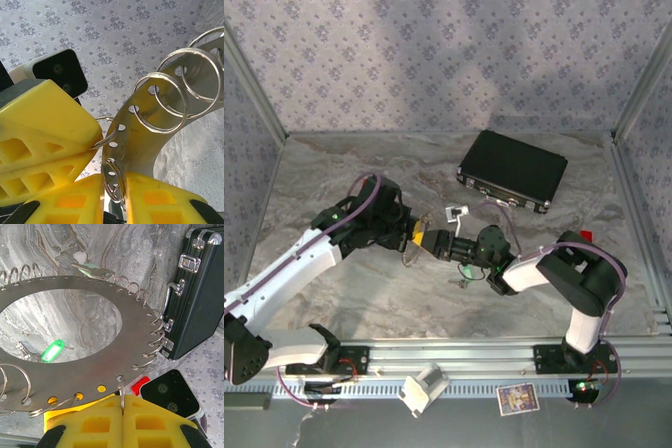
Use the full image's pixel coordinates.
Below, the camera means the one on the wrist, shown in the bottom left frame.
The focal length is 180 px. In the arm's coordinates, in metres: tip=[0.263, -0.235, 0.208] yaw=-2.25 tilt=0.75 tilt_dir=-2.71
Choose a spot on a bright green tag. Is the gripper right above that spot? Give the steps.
Bright green tag: at (52, 351)
Where the gripper would land: (12, 279)
Offset right in the image ~ 0.014 m
Offset up in the image ~ -0.130 m
Image right, in the arm's axes = (cos(yaw), sin(yaw)) = (cos(-2.25), sin(-2.25)) = (-0.628, -0.778)
Image up, in the arm's axes = (-sin(yaw), cos(yaw)) = (0.778, -0.628)
Move = offset right * image right + offset up * image up = 0.014 * (-0.628, -0.778) + (-0.130) * (0.778, -0.628) = (-0.110, 0.071) m
Target = tip + move = (0.263, -0.235) + (-0.110, 0.071) = (0.153, -0.164) m
Length of the move = sqrt((-0.110)**2 + 0.071**2) = 0.131 m
Lined up (within 0.02 m)? 0.131 >= 0.02, so no
